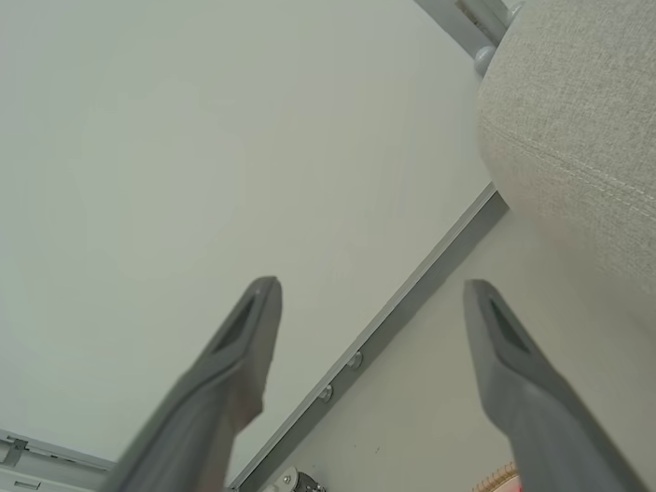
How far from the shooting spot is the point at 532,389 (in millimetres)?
76

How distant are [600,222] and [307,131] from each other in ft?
1.47

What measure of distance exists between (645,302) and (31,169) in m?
0.67

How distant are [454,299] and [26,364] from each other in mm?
688

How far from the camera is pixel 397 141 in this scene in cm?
64.7

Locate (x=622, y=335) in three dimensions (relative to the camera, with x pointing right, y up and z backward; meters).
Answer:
(0.329, -0.100, -0.486)

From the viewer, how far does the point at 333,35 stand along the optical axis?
0.57 metres

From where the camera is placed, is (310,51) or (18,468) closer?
(310,51)

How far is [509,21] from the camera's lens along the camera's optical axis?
0.57 metres

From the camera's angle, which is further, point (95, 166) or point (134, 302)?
point (134, 302)

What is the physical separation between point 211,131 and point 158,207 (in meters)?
0.13

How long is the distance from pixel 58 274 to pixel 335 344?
0.44 meters

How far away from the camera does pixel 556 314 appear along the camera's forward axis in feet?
1.88

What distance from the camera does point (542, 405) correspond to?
7.3 cm

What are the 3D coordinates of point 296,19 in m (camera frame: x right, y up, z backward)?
(-0.038, 0.277, -0.562)

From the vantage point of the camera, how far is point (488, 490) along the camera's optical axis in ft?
1.25

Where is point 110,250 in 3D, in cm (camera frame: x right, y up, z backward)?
(-30.8, -0.7, -66.5)

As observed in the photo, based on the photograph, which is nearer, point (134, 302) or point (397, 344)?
point (134, 302)

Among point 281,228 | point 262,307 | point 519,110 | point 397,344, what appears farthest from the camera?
point 397,344

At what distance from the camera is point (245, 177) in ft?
2.12

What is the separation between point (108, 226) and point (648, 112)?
63.5 cm

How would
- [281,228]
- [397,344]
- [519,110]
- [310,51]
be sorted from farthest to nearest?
[397,344], [281,228], [310,51], [519,110]

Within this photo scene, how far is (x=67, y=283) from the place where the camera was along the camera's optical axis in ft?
2.22
